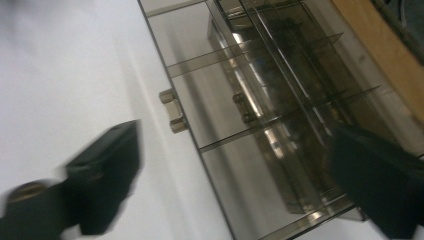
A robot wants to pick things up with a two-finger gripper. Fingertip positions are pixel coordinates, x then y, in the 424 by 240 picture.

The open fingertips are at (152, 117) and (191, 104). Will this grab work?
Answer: Yes

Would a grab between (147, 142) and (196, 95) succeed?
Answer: Yes

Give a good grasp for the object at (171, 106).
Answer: [[156, 128], [195, 114]]

